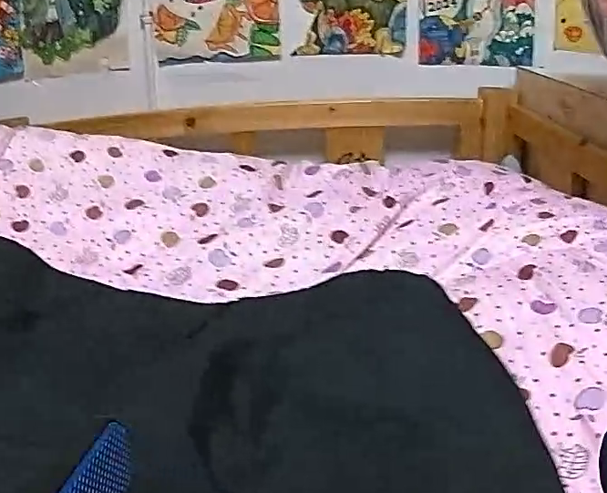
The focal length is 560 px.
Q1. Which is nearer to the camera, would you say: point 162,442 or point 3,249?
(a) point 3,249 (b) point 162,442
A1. b

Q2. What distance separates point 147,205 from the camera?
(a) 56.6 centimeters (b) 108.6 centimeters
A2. a

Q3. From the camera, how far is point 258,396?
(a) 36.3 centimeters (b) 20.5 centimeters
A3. b

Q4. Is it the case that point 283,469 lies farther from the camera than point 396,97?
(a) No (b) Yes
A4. a

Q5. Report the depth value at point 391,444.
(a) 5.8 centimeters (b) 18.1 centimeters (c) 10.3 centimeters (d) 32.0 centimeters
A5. b

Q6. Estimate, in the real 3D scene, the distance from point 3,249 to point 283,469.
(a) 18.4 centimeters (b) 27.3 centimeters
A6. a

